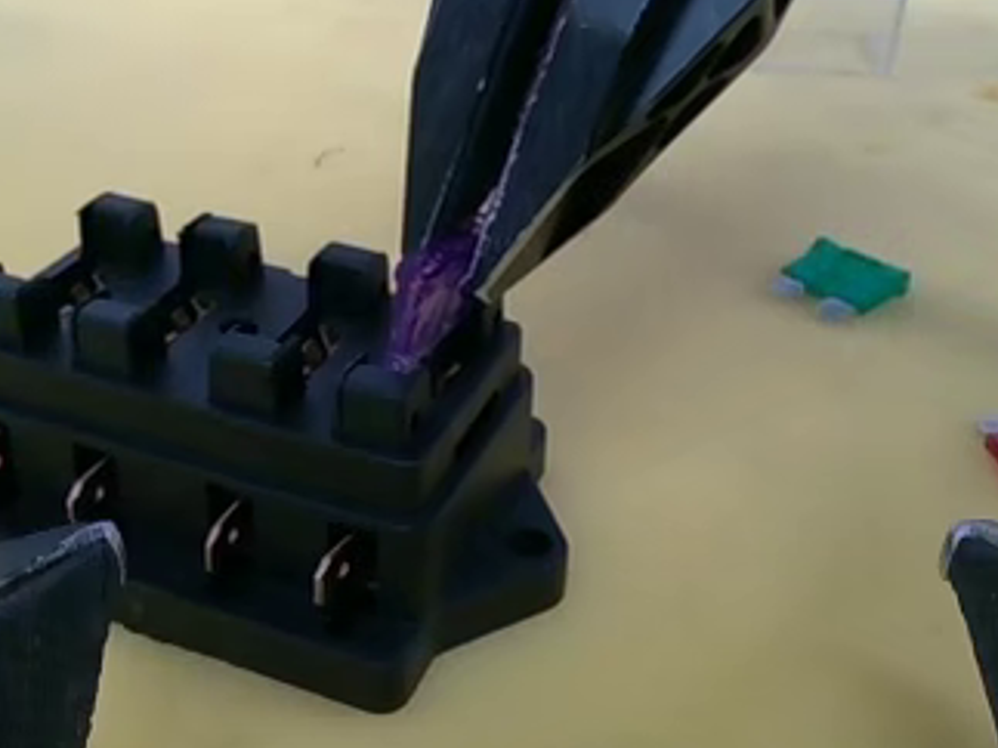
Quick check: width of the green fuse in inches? 0.7in
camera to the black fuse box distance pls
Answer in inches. 5.2in
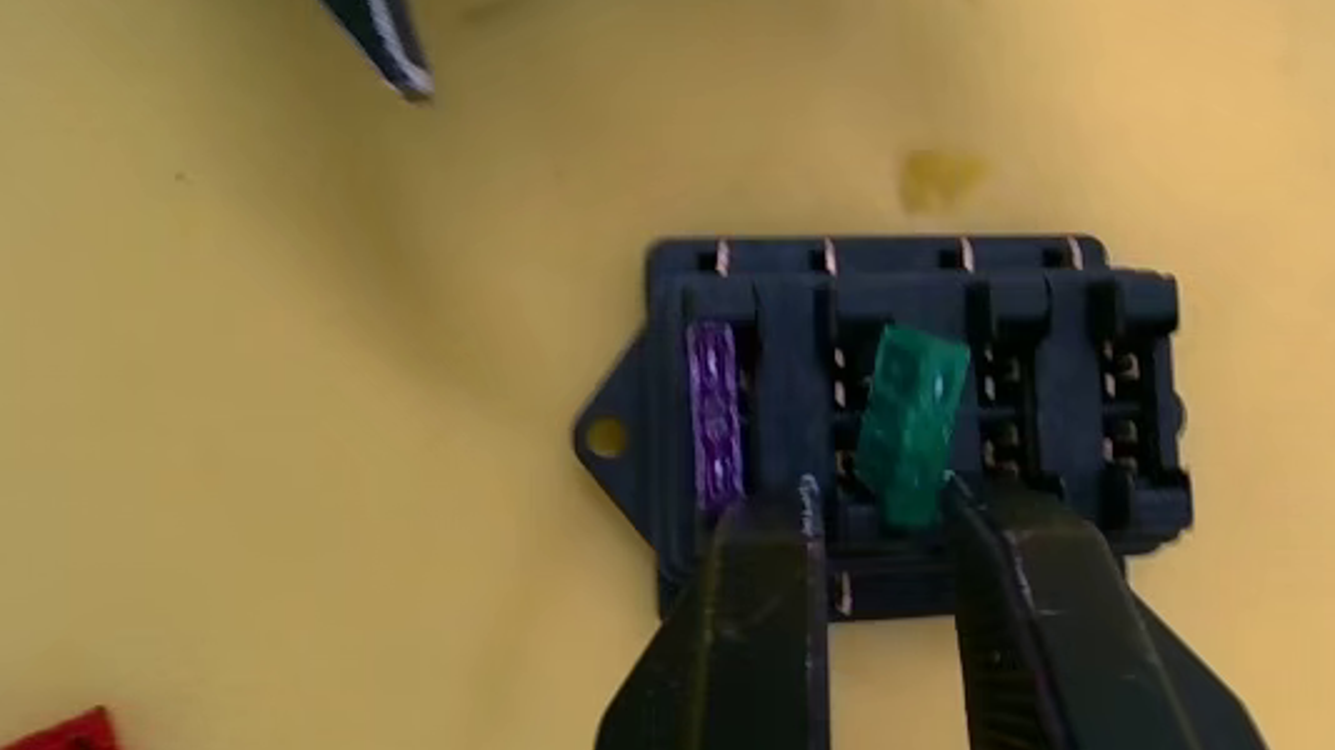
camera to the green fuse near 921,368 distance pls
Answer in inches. 4.3in
